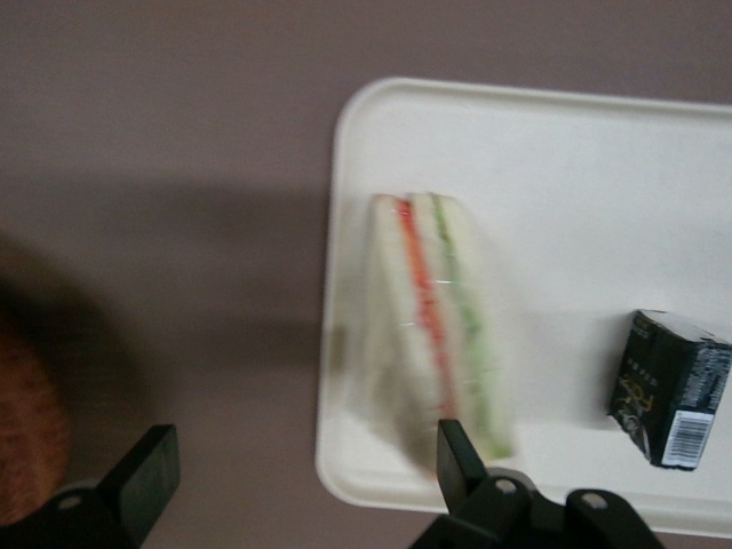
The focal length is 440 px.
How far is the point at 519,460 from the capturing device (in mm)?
299

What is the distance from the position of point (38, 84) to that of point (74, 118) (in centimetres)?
2.6

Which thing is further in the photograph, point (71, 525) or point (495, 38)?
point (495, 38)

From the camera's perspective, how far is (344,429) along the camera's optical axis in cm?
29.6

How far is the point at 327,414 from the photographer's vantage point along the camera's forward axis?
0.292 metres

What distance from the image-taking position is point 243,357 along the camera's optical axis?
0.290 meters

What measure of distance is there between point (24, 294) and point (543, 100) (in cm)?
33.9

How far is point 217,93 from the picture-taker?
0.833 feet

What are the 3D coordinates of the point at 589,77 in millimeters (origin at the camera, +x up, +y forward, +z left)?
(113, 246, -123)

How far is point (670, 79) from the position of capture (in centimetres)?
24.5

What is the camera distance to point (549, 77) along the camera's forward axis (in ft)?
0.809

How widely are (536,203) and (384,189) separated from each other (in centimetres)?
9.0

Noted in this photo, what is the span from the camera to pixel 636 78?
0.246 m

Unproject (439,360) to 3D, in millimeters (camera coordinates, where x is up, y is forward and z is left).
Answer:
(-37, 202, -32)

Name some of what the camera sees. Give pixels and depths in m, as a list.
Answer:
- small black box (668, 390): 0.233 m
- sandwich (439, 321): 0.211 m

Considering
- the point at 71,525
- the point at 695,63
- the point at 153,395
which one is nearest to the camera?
the point at 71,525

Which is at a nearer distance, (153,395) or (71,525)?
(71,525)

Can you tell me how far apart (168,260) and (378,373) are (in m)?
0.150
